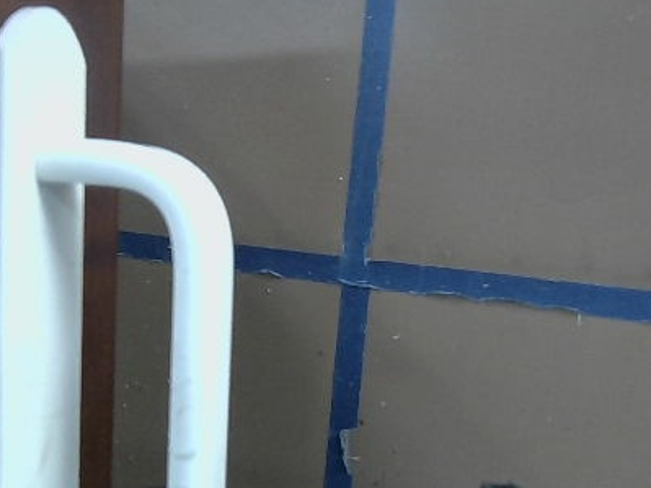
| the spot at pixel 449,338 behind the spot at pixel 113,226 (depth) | 9.1cm |
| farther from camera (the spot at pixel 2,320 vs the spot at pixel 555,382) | The spot at pixel 555,382 |
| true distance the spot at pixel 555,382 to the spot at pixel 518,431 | 2.0cm |
